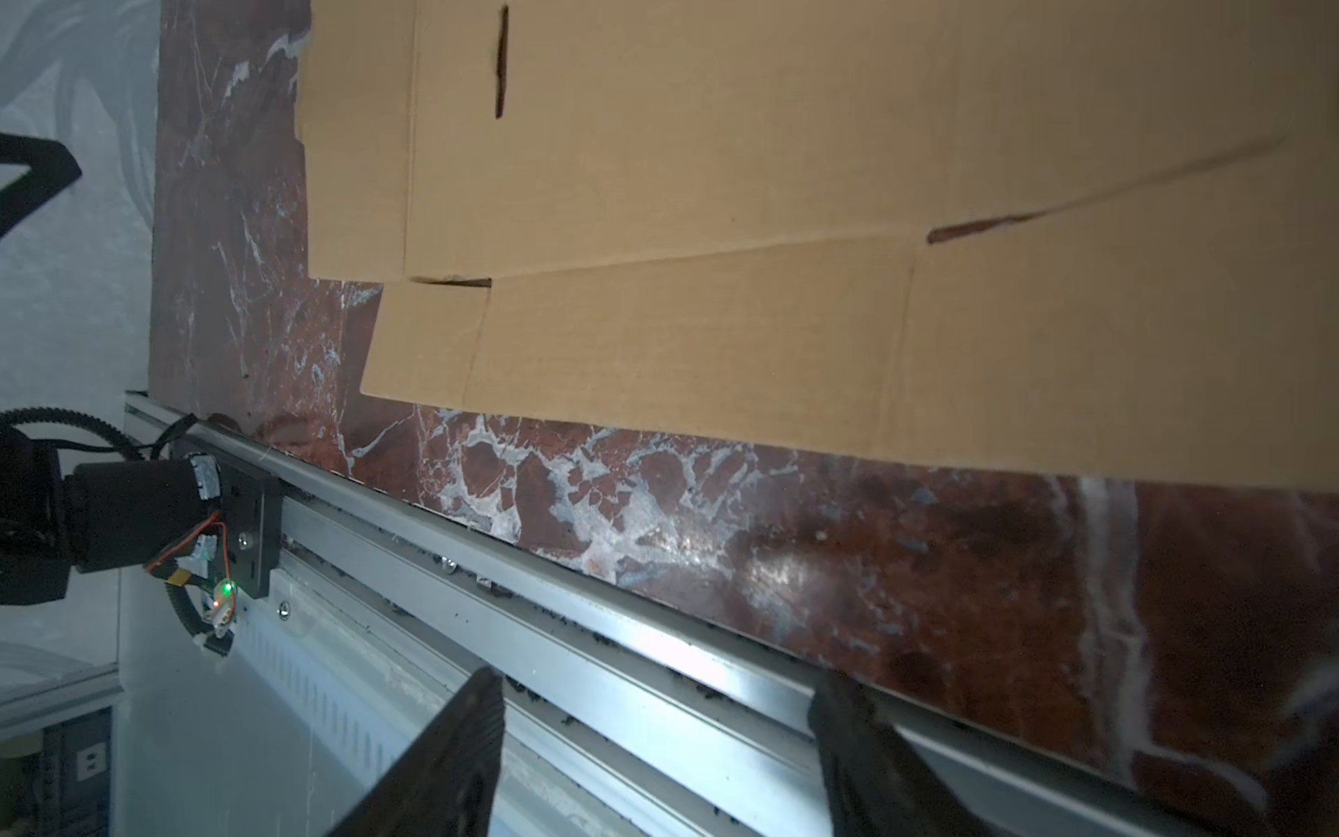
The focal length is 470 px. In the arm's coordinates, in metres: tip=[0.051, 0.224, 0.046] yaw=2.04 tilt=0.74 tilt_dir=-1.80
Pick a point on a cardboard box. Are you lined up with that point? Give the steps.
Cardboard box: pixel (694, 172)
Where the gripper would land if lowered vertically: (738, 623)
Error right in the picture ≈ -0.016 m
Error up in the picture ≈ 0.117 m
Picture right, in the arm's axes = (cos(yaw), sin(yaw)) = (cos(2.04), sin(2.04)) = (-0.452, 0.892)
Picture up, in the arm's axes = (-sin(yaw), cos(yaw)) = (-0.892, -0.452)
Move = error right * picture right + error up * picture up = -0.016 * (-0.452, 0.892) + 0.117 * (-0.892, -0.452) = (-0.097, -0.067) m
Goal = tip + move = (0.051, 0.224) + (-0.097, -0.067) = (-0.046, 0.157) m
Distance to move = sqrt((-0.097)^2 + (-0.067)^2) = 0.118 m
Lined up (within 0.02 m)? 0.118 >= 0.02, so no
